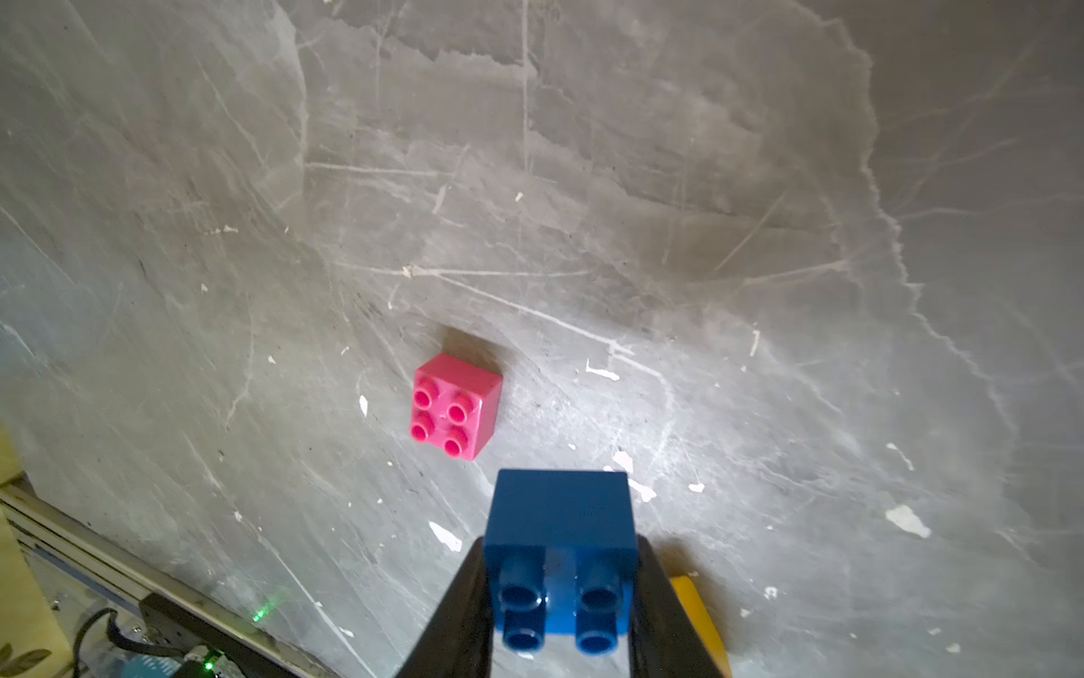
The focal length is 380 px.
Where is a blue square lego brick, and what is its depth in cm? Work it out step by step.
Pixel: (559, 542)
Opposite edges: (486, 560), (637, 563)
Span in pixels = √((637 − 486)² + (563 − 560)²) = 151 px
Real span ≈ 3.0 cm
Distance from the camera = focal length × real span ÷ span in pixels = 380 × 3.0 ÷ 151 = 7.5 cm
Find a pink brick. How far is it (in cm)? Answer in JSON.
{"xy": [457, 391], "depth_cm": 15.6}
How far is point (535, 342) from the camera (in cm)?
16.1
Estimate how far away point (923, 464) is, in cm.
13.2
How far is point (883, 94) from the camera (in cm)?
10.7
